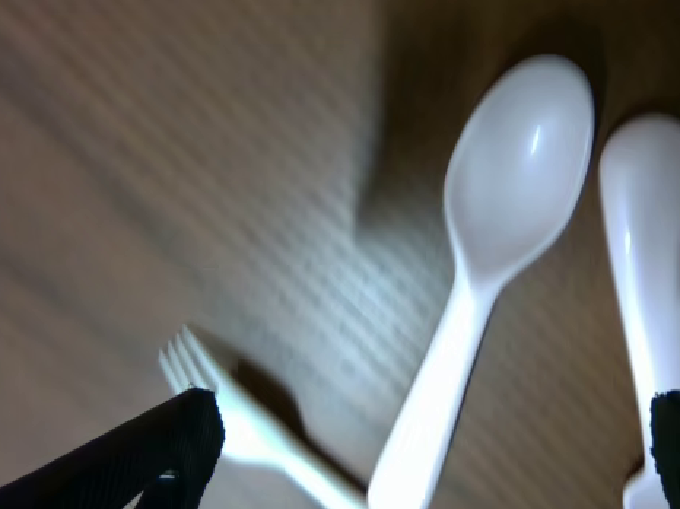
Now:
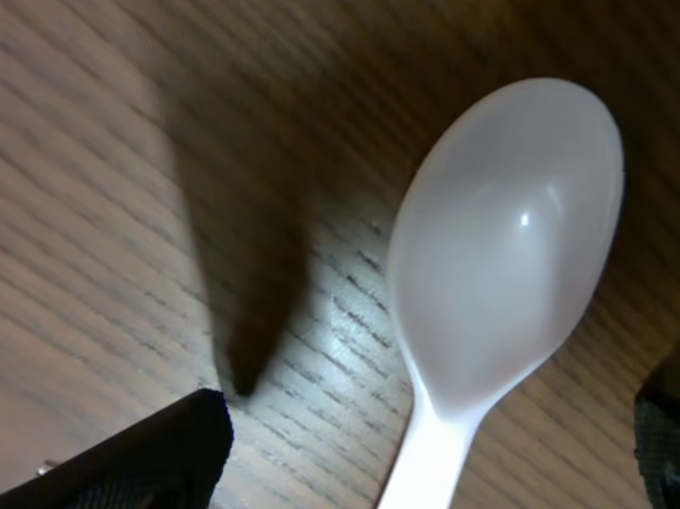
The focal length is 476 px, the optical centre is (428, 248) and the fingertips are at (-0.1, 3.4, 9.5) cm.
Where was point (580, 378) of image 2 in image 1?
[567, 280]
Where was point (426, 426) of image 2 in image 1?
[461, 295]
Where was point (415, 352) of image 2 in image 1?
[457, 229]
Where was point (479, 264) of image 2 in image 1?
[504, 172]
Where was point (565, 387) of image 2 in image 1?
[558, 290]
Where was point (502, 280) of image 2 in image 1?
[520, 186]
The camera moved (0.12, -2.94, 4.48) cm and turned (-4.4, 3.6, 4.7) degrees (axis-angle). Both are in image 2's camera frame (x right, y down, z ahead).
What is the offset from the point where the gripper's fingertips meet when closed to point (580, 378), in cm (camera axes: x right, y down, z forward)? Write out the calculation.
Same point in image 1: (567, 280)
Lens distortion: small
With the camera's turn undone = (567, 280) rotated by (4.4, -3.6, -4.7) degrees = (536, 233)
Disparity in y = 233 − 378 = -145 px
Pixels from centre = 233 − 248 = -15 px
Depth = (focal length × move down − pixels from centre × move ahead) / disparity = (476 × (-2.94) − (-15) × 4.48) / (-145) = (-1399.44 − (-67.2)) / (-145) = -1332.24 / (-145) = 9.2 cm
Right of the camera = (x − centre x) × depth / focal length = (580 − 428) × 9.2 / 476 = 2.9 cm
Down from the camera = (y − centre y) × depth / focal length = (378 − 248) × 9.2 / 476 = 2.5 cm
Offset = (right, down, depth) − fingertips = (2.9, 2.5, 9.2) − (-0.1, 3.4, 9.5) = (3.0, -0.9, -0.3) cm
Between the fingers? maybe
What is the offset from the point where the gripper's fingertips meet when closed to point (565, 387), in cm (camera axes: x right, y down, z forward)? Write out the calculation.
Same point in image 1: (558, 290)
Lens distortion: small
With the camera's turn undone = (558, 290) rotated by (4.4, -3.6, -4.7) degrees = (527, 244)
Disparity in y = 244 − 387 = -143 px
Pixels from centre = 244 − 248 = -4 px
Depth = (focal length × move down − pixels from centre × move ahead) / disparity = (476 × (-2.94) − (-4) × 4.48) / (-143) = (-1399.44 − (-17.92)) / (-143) = -1381.52 / (-143) = 9.7 cm
Right of the camera = (x − centre x) × depth / focal length = (565 − 428) × 9.7 / 476 = 2.8 cm
Down from the camera = (y − centre y) × depth / focal length = (387 − 248) × 9.7 / 476 = 2.8 cm
Offset = (right, down, depth) − fingertips = (2.8, 2.8, 9.7) − (-0.1, 3.4, 9.5) = (2.9, -0.6, 0.2) cm
Between the fingers? maybe
